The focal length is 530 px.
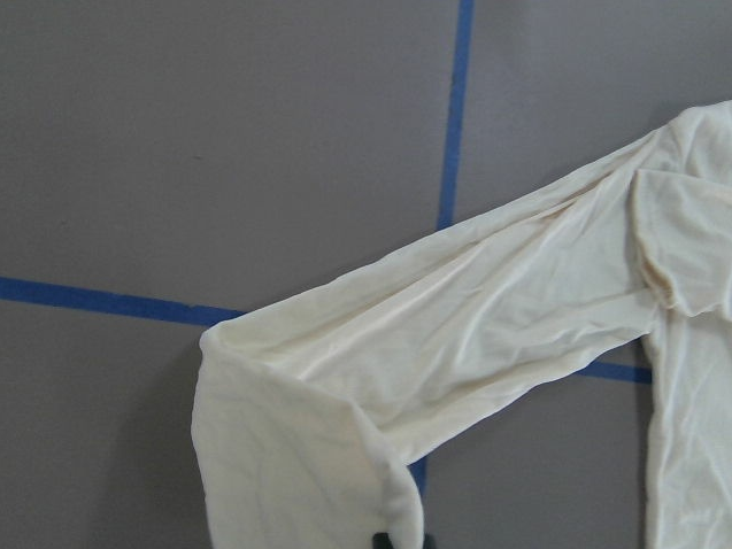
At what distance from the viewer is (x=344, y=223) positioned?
0.30 meters

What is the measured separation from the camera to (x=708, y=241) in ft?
1.23

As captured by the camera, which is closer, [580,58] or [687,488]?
[687,488]

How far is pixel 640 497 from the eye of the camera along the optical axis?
0.33m

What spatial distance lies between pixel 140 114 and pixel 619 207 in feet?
0.98

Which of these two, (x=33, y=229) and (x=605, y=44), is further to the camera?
(x=605, y=44)

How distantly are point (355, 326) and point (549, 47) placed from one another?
23.9 cm

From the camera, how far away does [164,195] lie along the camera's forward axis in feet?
0.88

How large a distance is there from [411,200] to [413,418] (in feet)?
0.41

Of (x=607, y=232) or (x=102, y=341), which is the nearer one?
(x=102, y=341)

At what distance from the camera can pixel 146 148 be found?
26.8 cm

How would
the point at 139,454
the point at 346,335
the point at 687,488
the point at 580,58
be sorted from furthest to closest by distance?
the point at 580,58
the point at 687,488
the point at 346,335
the point at 139,454

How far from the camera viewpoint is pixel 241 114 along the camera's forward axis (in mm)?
286

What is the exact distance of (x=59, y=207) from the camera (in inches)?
9.87

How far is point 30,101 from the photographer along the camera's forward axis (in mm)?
253

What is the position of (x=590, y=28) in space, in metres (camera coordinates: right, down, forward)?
(0.159, -0.175, 0.380)

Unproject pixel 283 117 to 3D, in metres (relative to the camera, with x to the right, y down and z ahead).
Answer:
(-0.045, -0.086, 0.294)

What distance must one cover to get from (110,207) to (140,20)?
10.1cm

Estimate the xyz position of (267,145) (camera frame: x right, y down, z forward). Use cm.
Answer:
(-5.3, -7.0, 28.8)

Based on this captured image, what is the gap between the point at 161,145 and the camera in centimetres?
27.0

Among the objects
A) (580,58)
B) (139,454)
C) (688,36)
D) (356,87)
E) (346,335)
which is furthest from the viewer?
(688,36)

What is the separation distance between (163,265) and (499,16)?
0.27 m

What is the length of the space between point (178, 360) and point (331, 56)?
188 millimetres
